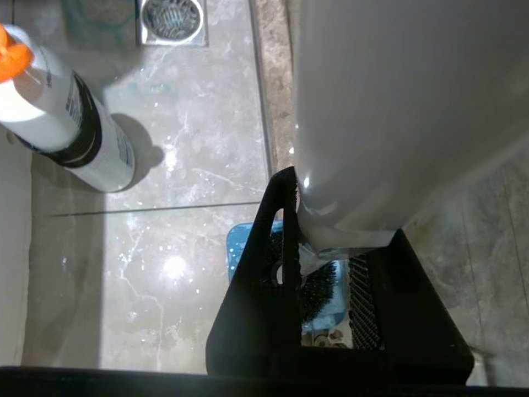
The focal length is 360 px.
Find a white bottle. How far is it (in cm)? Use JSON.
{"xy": [34, 95], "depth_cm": 24.0}
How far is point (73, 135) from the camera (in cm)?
29.0
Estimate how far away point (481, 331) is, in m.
0.505
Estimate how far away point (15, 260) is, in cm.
40.5
